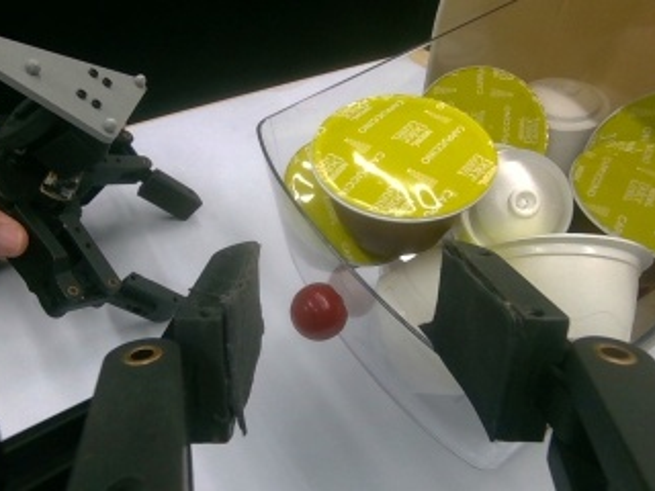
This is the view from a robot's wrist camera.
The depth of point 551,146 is 18 cm.
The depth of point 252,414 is 23 cm.
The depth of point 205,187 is 35 cm.
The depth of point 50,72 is 19 cm.
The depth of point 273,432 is 22 cm.
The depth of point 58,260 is 20 cm.
